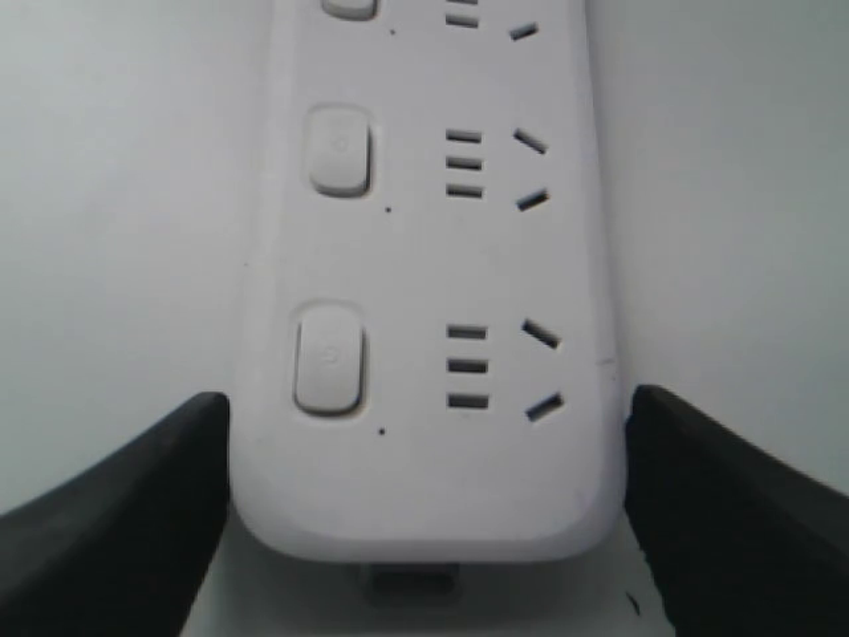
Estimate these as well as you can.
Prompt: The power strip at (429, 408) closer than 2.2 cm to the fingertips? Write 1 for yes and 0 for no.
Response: 1

